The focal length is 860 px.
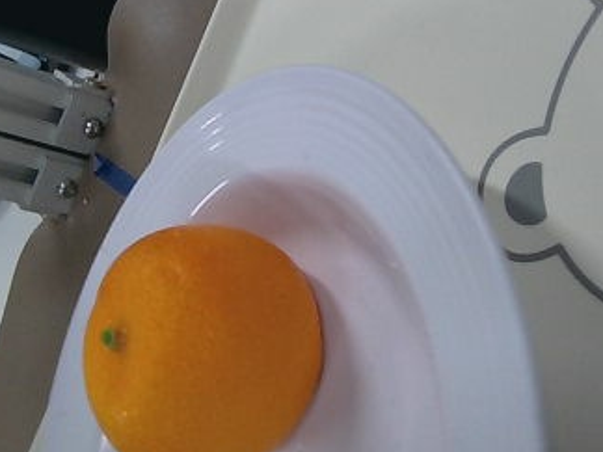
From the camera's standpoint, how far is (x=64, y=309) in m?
0.41

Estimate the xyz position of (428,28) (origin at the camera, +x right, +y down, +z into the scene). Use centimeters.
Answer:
(4.1, -6.3, 26.9)

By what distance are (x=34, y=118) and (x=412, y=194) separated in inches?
10.75

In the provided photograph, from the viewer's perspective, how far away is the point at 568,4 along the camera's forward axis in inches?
9.02

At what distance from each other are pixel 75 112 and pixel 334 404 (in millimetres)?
245

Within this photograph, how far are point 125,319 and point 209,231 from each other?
0.099ft

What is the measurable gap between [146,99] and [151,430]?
8.72 inches

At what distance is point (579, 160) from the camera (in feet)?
0.72

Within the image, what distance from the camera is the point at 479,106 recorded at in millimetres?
247

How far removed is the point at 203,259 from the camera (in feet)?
0.69

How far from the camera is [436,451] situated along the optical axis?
195 mm

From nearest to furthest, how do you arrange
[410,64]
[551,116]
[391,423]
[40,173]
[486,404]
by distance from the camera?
[486,404]
[391,423]
[551,116]
[410,64]
[40,173]

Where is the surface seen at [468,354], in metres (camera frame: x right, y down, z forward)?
(0.030, 0.023, 0.159)

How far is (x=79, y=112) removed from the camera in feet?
1.35

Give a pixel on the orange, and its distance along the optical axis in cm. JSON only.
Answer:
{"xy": [203, 348], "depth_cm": 20.2}

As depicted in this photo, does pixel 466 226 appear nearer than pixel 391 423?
Yes

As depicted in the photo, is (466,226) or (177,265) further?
(177,265)

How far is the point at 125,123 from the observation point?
0.41 m
